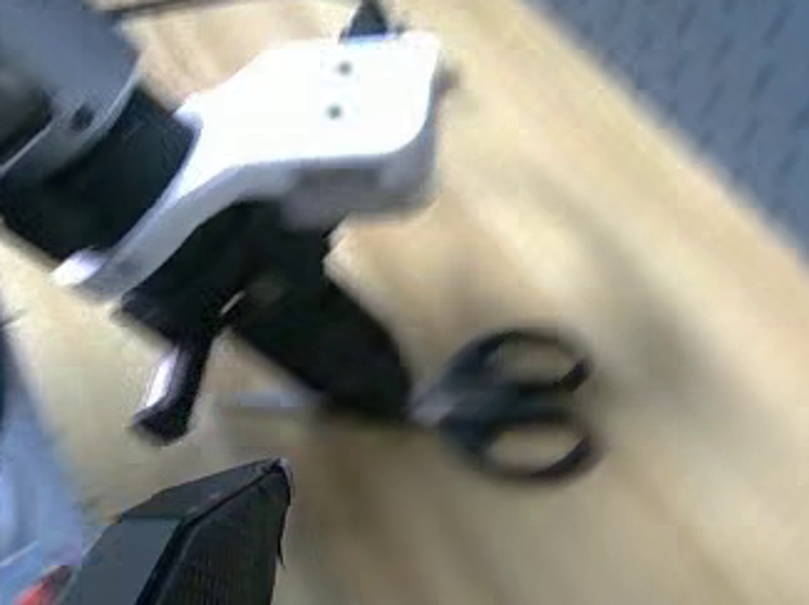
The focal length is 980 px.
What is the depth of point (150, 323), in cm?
28.6
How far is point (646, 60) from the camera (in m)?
0.43
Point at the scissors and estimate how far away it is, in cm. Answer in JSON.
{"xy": [505, 388], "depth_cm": 34.9}
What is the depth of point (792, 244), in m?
0.39
